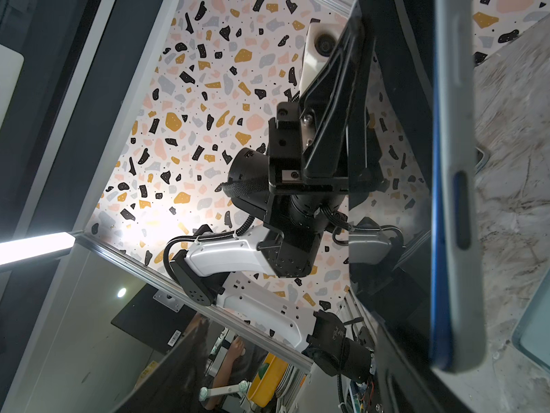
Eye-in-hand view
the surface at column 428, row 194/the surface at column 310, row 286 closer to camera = surface at column 428, row 194
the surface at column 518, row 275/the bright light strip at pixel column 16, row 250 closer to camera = surface at column 518, row 275
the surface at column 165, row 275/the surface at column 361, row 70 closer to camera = surface at column 361, row 70
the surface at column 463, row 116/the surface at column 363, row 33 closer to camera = surface at column 463, row 116
